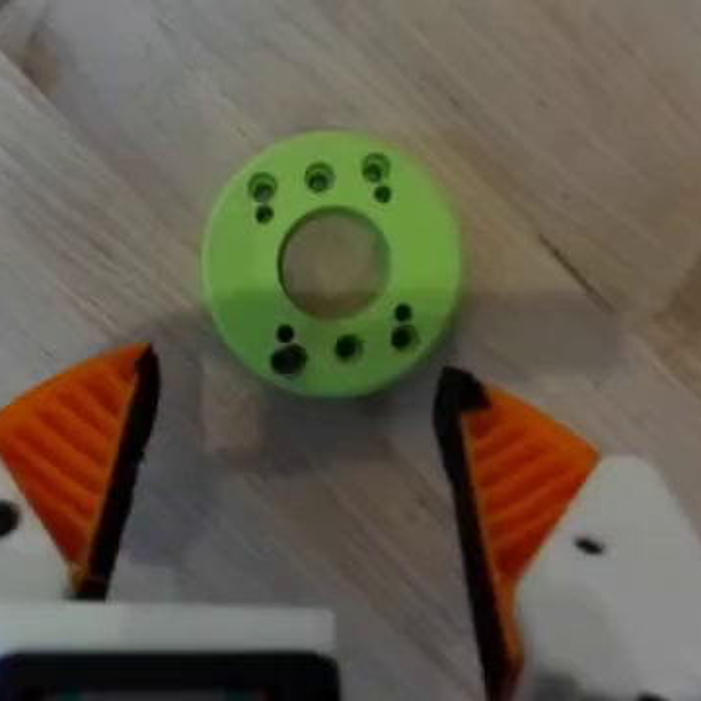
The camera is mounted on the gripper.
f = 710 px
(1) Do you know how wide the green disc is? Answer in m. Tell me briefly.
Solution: The real width of the green disc is roughly 0.085 meters.
